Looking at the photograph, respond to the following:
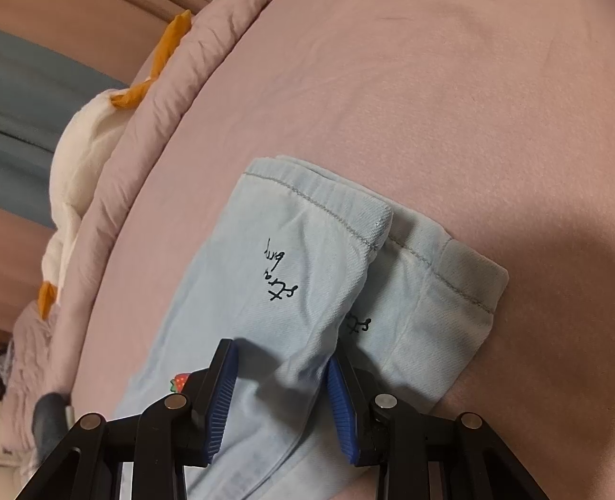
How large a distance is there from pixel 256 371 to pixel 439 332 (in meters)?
0.080

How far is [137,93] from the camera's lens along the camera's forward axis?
512 mm

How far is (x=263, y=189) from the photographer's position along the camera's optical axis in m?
0.164

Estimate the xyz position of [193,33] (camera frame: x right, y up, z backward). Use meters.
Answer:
(-0.187, 0.386, -0.382)

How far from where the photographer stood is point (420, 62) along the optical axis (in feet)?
0.460

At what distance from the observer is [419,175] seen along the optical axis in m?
0.123

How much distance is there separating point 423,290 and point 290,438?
0.083 meters

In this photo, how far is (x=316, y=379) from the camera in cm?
10.7

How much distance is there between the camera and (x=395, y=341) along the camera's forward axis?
0.339 feet

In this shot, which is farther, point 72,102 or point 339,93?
point 72,102

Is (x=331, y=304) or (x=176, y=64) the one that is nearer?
(x=331, y=304)

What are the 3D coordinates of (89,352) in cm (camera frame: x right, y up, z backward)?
(-43.2, -20.1, -43.5)

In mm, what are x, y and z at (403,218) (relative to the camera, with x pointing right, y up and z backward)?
(40, 13, -116)

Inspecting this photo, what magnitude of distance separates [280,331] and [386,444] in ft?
0.230

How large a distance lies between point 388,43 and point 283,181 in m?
0.130

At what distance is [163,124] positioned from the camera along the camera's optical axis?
40.8 centimetres

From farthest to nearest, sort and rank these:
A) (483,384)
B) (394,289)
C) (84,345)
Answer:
(84,345), (394,289), (483,384)

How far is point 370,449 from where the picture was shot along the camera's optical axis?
6.1 cm

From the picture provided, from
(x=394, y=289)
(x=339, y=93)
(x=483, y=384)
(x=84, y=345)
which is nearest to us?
(x=483, y=384)

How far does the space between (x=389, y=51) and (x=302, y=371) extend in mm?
197

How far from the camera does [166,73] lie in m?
0.400

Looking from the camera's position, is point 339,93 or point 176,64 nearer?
point 339,93
